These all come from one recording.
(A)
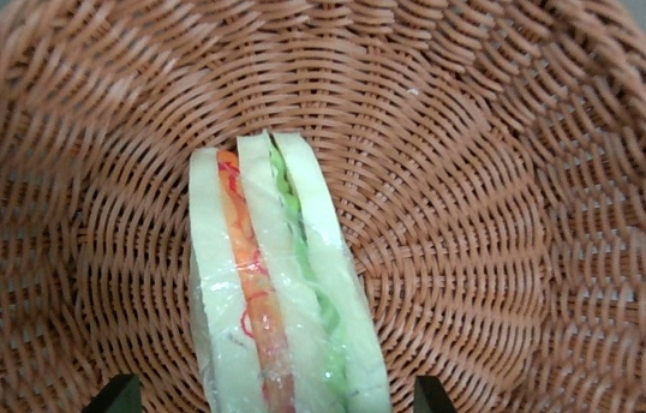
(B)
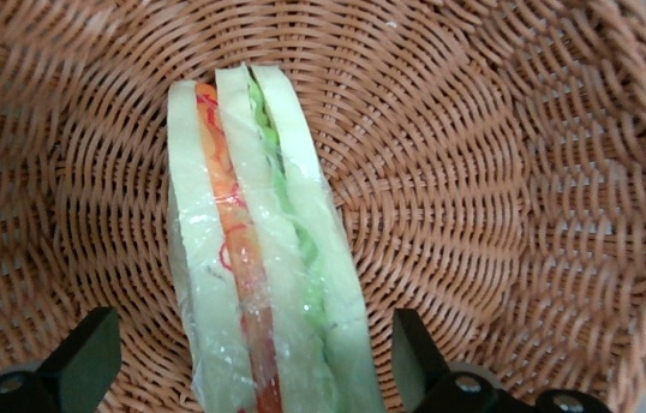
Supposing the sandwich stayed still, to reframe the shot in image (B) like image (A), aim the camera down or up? up
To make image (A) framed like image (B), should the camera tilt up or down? down
